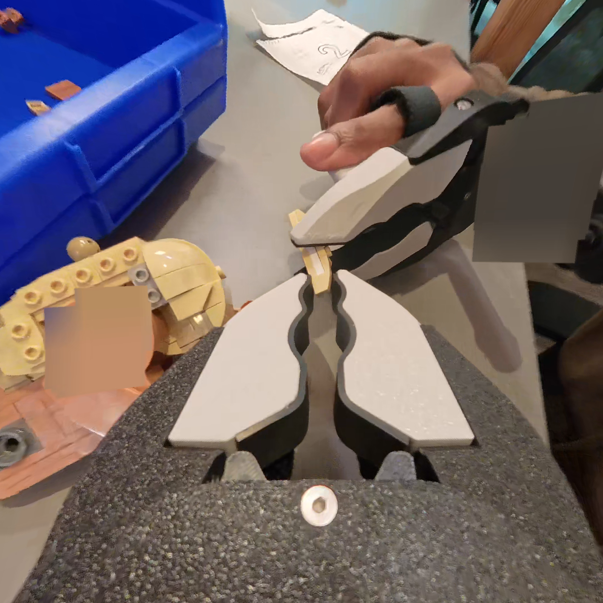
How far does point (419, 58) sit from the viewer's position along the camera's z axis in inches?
5.76

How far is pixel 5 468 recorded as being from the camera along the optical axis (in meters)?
0.115

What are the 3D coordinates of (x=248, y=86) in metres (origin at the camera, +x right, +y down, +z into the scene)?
(-0.051, -0.214, 0.306)

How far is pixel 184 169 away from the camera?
23.1 centimetres

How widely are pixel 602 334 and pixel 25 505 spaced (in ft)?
1.247

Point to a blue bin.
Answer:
[77, 93]

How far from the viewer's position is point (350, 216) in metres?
0.124

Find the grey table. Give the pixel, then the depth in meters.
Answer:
(258,156), 0.258 meters

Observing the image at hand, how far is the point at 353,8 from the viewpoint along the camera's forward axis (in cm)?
72.1

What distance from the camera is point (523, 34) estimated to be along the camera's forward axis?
1122 mm

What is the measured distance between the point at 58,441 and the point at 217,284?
0.263ft

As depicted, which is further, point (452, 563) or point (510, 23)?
point (510, 23)

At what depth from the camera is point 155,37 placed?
20.3 cm

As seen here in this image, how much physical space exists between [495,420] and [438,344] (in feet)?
0.083

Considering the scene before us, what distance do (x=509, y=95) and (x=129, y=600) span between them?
0.197 m

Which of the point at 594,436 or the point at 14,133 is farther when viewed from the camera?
the point at 594,436

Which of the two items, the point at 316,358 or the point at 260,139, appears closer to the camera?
the point at 316,358

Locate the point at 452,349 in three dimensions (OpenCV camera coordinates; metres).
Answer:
(0.043, 0.014, 0.083)

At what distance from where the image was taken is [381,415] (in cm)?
6.7
